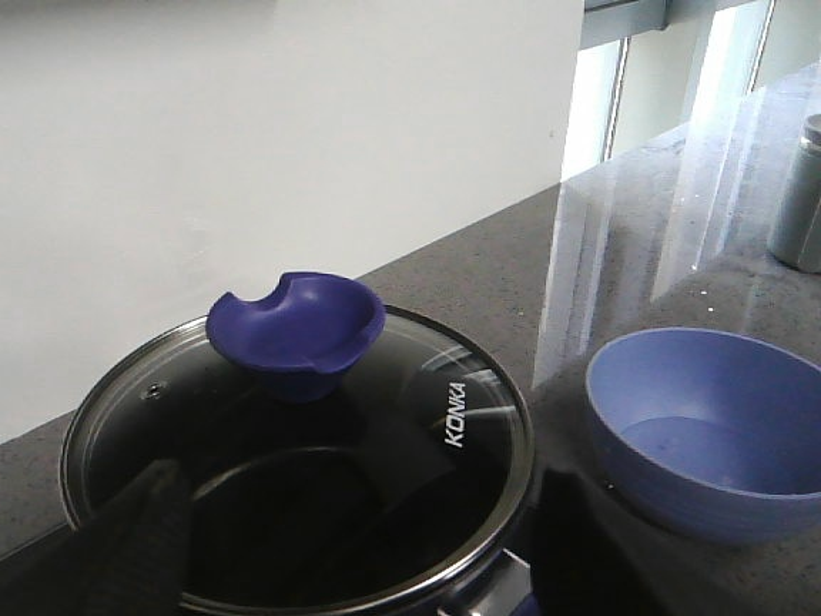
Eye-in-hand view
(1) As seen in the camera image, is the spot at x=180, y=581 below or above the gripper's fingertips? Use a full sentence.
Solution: The spot at x=180, y=581 appears below the gripper's fingertips in the camera image.
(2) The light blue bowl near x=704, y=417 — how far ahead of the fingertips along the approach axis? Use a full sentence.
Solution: The approach depth from the fingertips to the light blue bowl near x=704, y=417 is about 30.9 centimetres.
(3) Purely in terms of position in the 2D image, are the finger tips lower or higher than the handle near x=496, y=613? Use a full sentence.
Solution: In the 2D image, the finger tips appear higher than the handle near x=496, y=613.
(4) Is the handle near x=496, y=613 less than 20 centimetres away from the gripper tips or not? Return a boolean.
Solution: true
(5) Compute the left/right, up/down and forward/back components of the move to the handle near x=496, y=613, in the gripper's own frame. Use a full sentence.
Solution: The fingertips will meet the handle near x=496, y=613 after a gripper-frame move of 4.1 centimetres to the right, 8.7 centimetres down and 7.0 centimetres forward.
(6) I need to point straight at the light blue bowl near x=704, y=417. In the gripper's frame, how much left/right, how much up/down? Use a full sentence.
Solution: To line the gripper up with the light blue bowl near x=704, y=417 in its own frame, it should move 22.6 centimetres to the right and 15.4 centimetres down.
